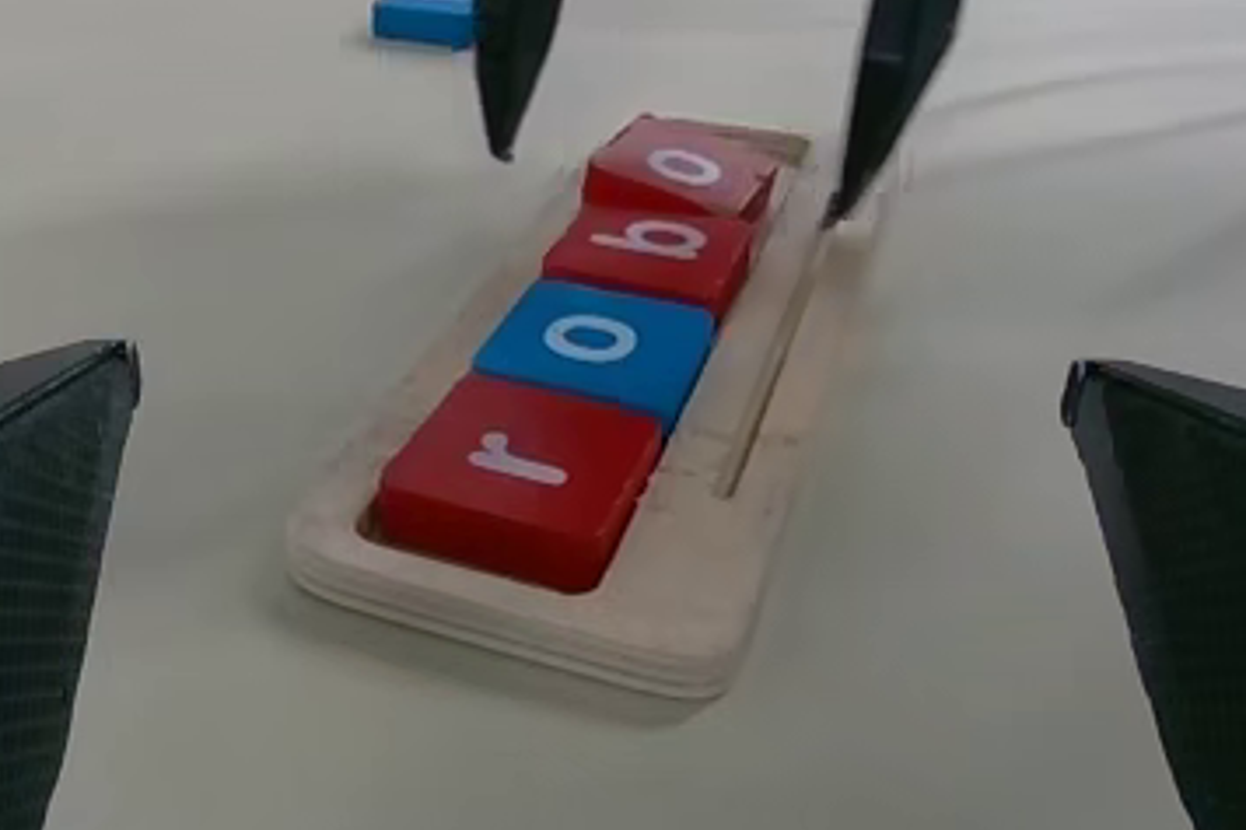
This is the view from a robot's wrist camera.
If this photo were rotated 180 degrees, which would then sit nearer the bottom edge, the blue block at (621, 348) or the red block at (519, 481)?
the blue block
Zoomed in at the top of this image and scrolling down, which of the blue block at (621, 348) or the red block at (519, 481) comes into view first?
the blue block
